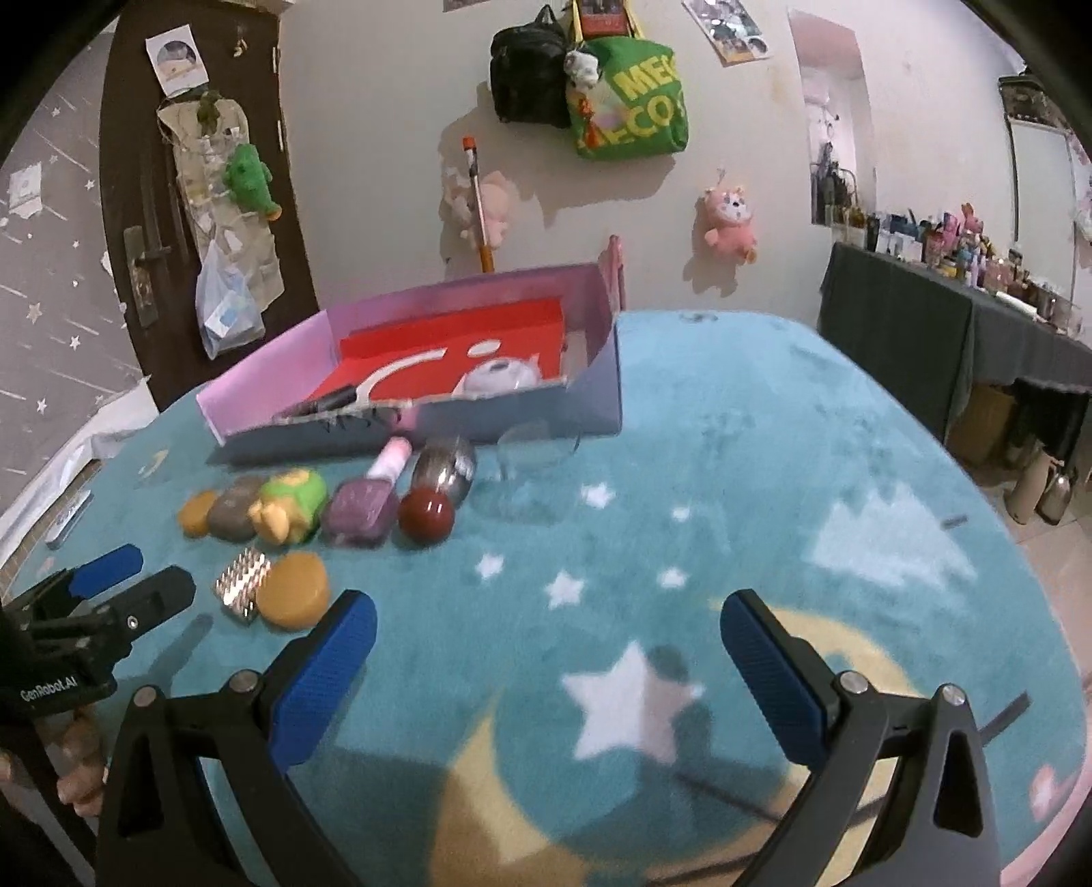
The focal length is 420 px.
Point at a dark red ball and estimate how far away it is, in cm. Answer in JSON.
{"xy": [426, 512], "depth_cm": 17.7}
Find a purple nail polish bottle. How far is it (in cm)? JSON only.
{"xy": [362, 512], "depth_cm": 18.4}
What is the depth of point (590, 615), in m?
0.146
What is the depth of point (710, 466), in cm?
20.7
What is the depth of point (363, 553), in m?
0.186
